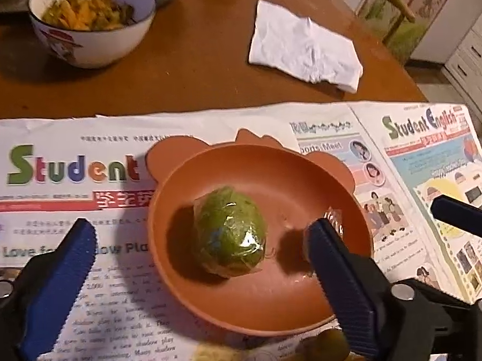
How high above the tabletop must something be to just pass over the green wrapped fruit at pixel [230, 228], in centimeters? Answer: Approx. 4 cm.
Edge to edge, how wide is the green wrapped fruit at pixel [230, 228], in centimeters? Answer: Approx. 4 cm.
